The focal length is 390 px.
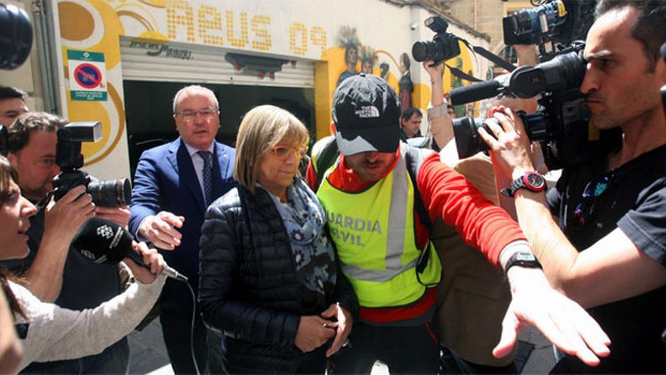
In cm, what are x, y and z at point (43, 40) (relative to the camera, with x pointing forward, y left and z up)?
(374, 275, 140)

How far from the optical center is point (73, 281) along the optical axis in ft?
5.56

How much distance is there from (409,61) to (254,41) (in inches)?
182

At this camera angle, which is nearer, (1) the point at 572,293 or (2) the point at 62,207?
(1) the point at 572,293

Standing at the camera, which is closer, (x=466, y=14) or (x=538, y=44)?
(x=538, y=44)

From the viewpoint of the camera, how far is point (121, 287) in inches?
75.9

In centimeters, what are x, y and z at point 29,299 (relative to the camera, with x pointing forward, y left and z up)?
(130, 100, -37)

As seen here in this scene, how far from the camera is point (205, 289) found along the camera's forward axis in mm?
1533

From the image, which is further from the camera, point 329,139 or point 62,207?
point 329,139

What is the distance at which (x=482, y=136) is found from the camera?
132 centimetres

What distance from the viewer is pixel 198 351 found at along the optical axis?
7.77ft

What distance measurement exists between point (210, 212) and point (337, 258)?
0.58m

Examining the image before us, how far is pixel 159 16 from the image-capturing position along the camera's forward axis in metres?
4.76

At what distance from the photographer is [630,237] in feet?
3.24

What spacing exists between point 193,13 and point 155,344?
402 centimetres

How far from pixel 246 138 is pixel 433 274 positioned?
0.97m

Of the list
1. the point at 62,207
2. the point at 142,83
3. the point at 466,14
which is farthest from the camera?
the point at 466,14

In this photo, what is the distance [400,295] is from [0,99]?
266 centimetres

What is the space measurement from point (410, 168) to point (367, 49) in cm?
727

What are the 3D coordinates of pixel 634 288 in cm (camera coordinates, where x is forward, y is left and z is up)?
(100, -77, -26)

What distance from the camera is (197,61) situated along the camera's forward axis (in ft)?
17.9

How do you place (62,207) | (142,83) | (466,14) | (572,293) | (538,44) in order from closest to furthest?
(572,293) < (62,207) < (538,44) < (142,83) < (466,14)

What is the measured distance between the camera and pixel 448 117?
2.58 metres
